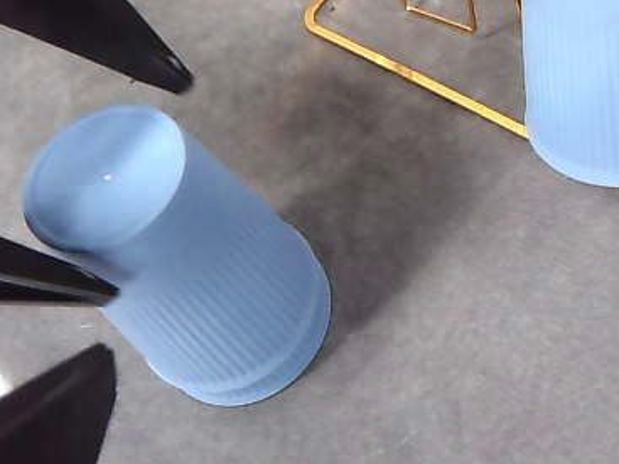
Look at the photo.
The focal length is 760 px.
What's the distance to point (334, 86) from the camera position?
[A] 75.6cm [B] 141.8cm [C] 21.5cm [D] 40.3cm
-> [D]
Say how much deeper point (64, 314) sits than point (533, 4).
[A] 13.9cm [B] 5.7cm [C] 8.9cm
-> [A]
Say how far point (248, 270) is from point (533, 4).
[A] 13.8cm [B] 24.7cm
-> [A]
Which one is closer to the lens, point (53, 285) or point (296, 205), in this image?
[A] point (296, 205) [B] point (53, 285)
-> [B]
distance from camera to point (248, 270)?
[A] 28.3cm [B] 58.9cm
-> [A]
